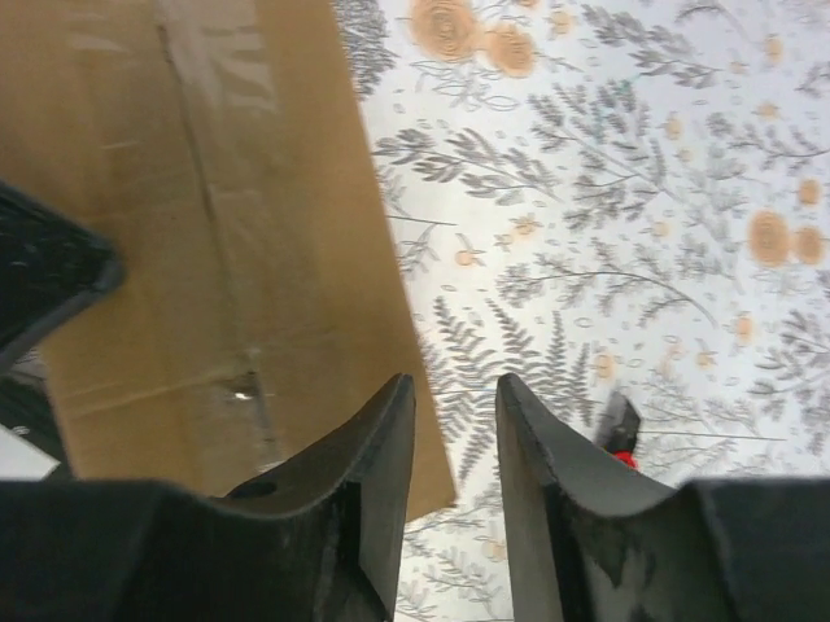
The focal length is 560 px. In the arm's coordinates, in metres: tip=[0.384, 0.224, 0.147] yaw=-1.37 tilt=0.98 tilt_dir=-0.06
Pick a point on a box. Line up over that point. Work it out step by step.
Box: pixel (166, 115)
Going straight down, the gripper lands at: (355, 369)
Gap right in the image ≈ -0.072 m
Gap up in the image ≈ 0.071 m
Image right, in the arm's axes = (cos(yaw), sin(yaw)) = (cos(-1.37), sin(-1.37)) = (0.199, -0.980)
Image up, in the arm's axes = (-sin(yaw), cos(yaw)) = (0.980, 0.199)
Move = gap right × image right + gap up × image up = -0.072 × (0.199, -0.980) + 0.071 × (0.980, 0.199) = (0.055, 0.085) m
Goal = tip + move = (0.384, 0.224) + (0.055, 0.085) = (0.439, 0.309) m
Distance to move = √(0.055² + 0.085²) = 0.101 m
Lined up before moving (within 0.02 m)? 0.101 ≥ 0.02, so no
